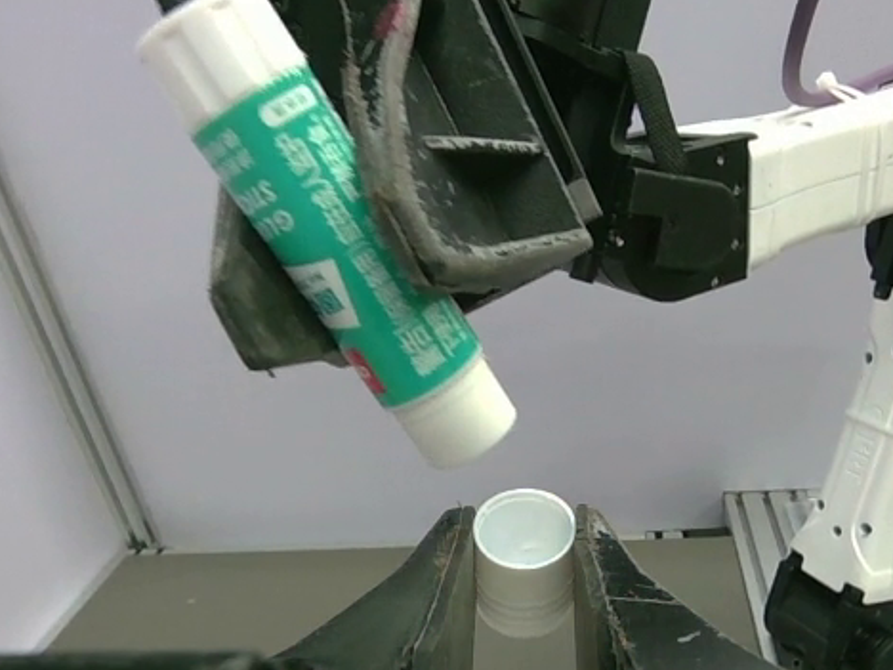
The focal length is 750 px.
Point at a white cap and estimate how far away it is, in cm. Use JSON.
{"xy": [523, 525], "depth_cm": 13.7}
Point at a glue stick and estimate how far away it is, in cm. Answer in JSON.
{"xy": [256, 111], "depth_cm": 9.7}
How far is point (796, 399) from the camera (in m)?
0.792
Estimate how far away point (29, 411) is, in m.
0.804
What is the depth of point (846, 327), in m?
0.749
